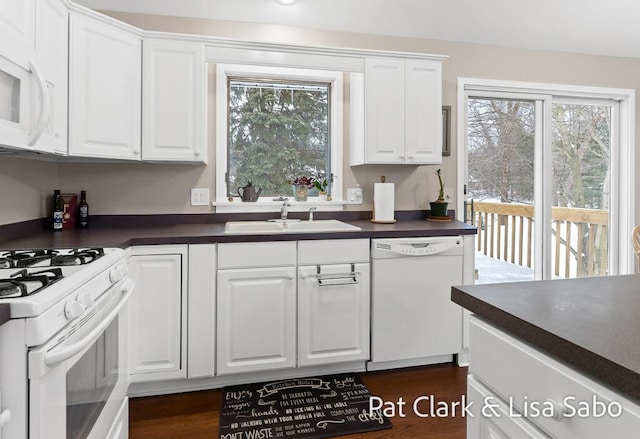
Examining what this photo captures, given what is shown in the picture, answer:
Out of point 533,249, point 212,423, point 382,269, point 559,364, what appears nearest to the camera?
point 559,364

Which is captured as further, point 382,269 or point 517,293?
point 382,269

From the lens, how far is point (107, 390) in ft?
4.75

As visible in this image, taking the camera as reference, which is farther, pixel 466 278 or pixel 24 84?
pixel 466 278

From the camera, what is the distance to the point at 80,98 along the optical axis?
216cm

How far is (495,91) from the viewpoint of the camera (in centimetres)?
334

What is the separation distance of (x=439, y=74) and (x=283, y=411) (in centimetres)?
243

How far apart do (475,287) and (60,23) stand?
7.32 feet

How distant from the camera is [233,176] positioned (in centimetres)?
299

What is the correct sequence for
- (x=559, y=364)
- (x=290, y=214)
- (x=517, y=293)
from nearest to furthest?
(x=559, y=364), (x=517, y=293), (x=290, y=214)

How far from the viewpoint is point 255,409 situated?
6.97 feet

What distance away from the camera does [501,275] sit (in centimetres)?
348

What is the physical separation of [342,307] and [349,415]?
59 centimetres

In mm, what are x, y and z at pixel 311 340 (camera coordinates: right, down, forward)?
(-50, 710, 2385)

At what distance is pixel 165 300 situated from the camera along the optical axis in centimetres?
220

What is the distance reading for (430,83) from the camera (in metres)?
2.90

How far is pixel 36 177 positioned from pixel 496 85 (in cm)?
334

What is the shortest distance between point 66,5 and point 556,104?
3693mm

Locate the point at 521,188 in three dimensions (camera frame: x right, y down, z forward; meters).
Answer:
(1.74, -0.27, 3.50)

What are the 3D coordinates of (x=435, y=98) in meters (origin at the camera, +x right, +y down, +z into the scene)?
(0.83, -0.87, 2.92)

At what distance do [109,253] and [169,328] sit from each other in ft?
2.51

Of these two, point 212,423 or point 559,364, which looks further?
point 212,423

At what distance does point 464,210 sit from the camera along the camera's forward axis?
333 centimetres
